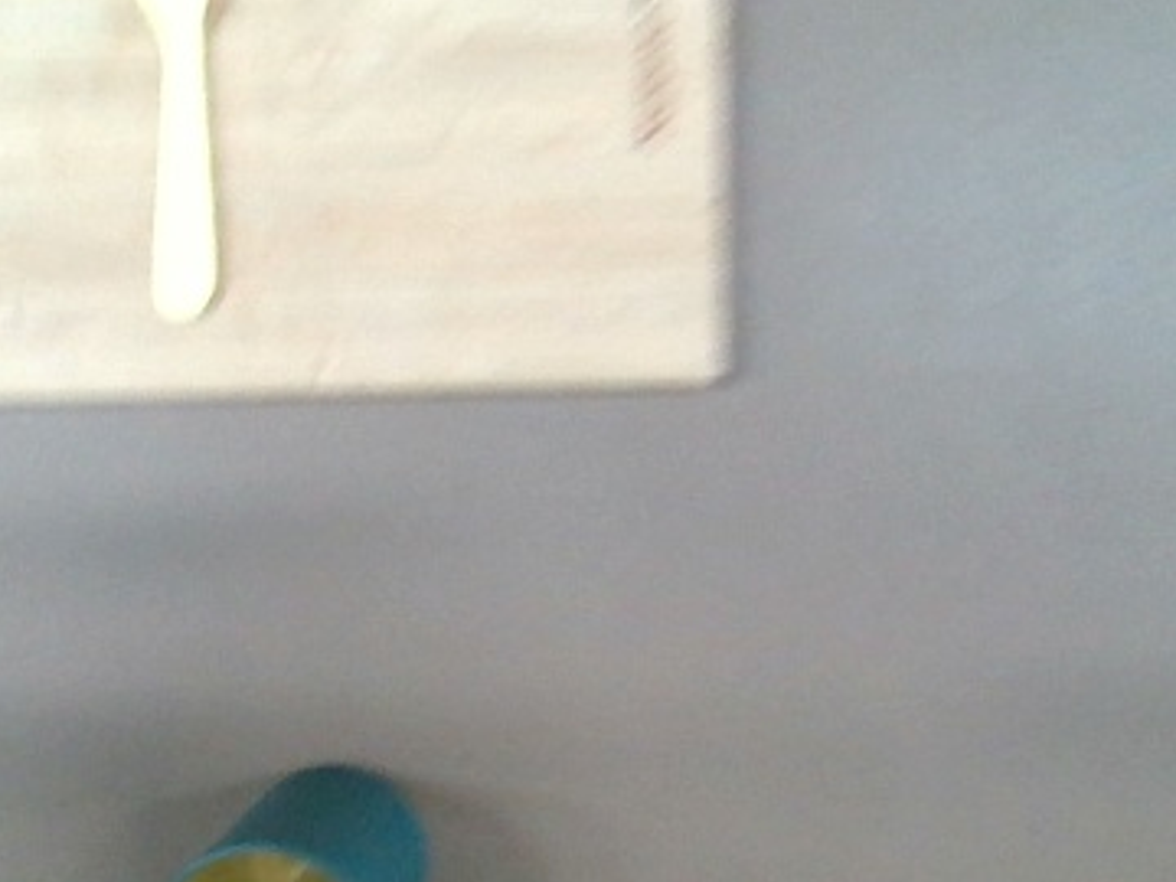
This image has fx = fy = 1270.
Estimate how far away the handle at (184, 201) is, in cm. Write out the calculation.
Actual size: about 10.5 cm
Edge pixels: (184, 27), (184, 321)
Size in the image = 321 - 27 = 294 px
Distance = focal length * actual size / size in the image = 1270 * 10.5 / 294 = 45.4 cm
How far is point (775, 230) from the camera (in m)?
0.459
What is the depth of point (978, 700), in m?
0.471
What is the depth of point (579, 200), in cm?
45.0
